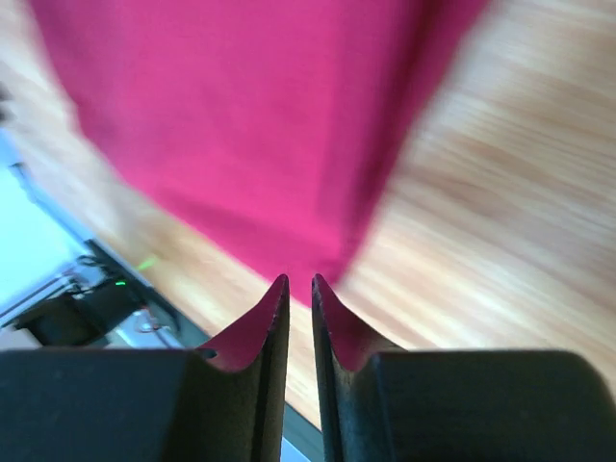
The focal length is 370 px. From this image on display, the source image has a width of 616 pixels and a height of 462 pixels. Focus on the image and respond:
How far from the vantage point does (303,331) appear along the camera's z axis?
29.0 cm

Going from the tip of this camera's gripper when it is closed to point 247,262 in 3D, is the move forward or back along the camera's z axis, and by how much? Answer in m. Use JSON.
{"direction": "forward", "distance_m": 0.064}

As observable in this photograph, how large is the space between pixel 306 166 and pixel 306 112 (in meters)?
0.022

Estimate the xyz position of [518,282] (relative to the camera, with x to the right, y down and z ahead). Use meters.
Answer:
(0.082, 0.020, 0.142)

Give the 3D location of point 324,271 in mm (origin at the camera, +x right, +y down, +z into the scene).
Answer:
(11, 22, 195)

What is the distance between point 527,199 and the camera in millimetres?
121

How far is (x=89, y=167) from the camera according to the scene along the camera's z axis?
1.264ft

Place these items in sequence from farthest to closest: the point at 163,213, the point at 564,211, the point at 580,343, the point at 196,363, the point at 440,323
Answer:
1. the point at 163,213
2. the point at 440,323
3. the point at 580,343
4. the point at 564,211
5. the point at 196,363

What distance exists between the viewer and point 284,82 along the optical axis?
4.92 inches

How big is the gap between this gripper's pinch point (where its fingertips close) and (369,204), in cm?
4.5

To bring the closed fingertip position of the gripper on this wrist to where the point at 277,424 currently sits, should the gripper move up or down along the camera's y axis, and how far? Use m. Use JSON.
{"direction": "down", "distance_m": 0.024}

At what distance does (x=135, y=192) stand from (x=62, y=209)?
0.342m

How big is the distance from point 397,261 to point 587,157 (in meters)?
0.089

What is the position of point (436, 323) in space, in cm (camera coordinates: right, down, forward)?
(6.6, 4.7, 18.6)

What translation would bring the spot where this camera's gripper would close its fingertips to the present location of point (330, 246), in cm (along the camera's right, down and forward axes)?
(1.4, -1.2, 2.9)

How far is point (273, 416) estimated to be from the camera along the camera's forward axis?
3.05 inches

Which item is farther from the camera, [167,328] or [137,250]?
[167,328]

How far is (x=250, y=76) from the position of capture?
13.2cm

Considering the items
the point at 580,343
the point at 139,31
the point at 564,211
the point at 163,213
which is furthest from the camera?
the point at 163,213

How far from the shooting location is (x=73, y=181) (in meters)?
0.453

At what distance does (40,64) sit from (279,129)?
29.0 cm

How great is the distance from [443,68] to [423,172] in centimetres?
3.9

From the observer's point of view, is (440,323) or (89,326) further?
(89,326)

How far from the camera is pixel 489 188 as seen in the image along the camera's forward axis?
0.418ft

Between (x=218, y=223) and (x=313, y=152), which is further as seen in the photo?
(x=218, y=223)

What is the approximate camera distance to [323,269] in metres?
0.193

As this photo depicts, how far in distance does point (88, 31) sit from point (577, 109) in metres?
0.218
